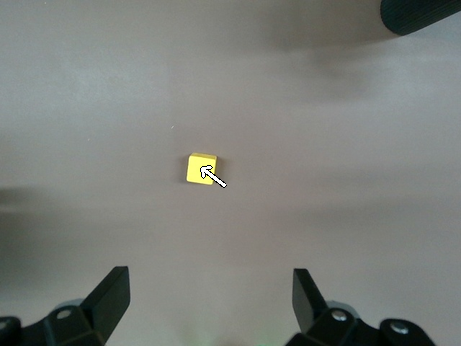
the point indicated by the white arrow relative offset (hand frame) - left by 0.043 metres, up by 0.028 metres, forward by 0.368 metres
